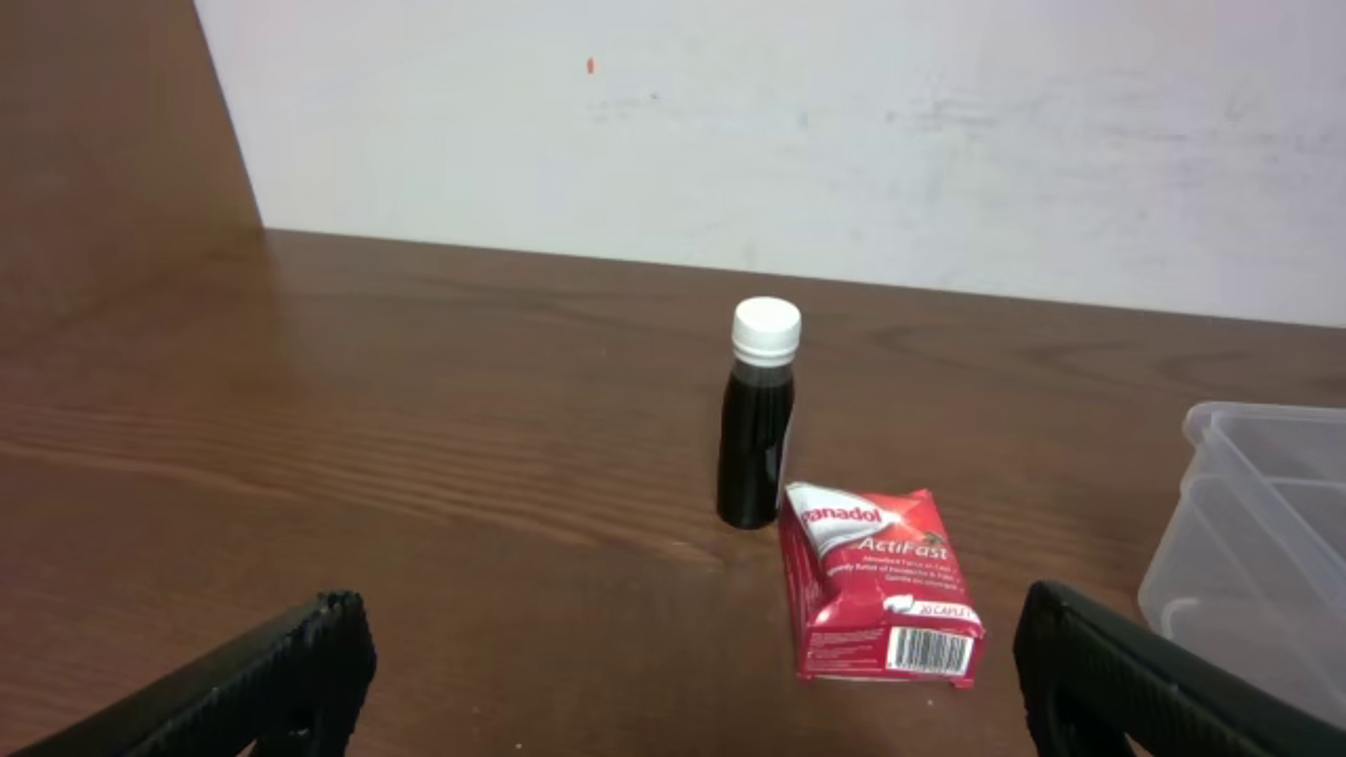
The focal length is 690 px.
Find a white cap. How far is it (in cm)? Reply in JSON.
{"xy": [764, 314], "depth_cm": 30.2}
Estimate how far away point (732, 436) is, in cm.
32.4
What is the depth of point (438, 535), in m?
0.338
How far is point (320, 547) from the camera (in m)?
0.330
